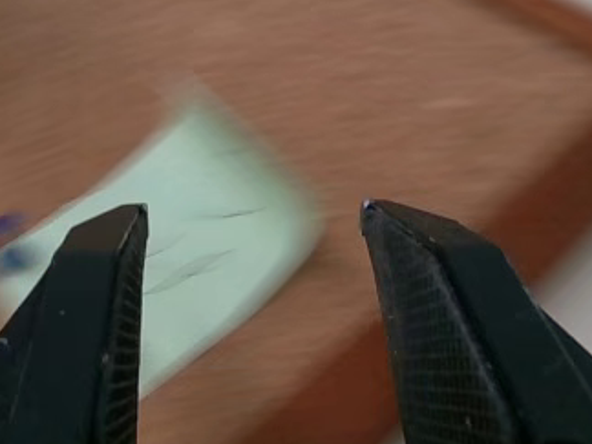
Q1. Is the spot at pixel column 240, row 83 less than 40cm away from where the picture was taken? (yes/no)
A1. yes

Q2. How far away does the spot at pixel column 514, row 24 sit from the point where this was shot? Give it in cm.
A2. around 21.3cm

Q3. Find how much deeper the spot at pixel column 26, row 68 is than the spot at pixel column 528, row 234 in this image. Give it in cm.
A3. around 3.4cm

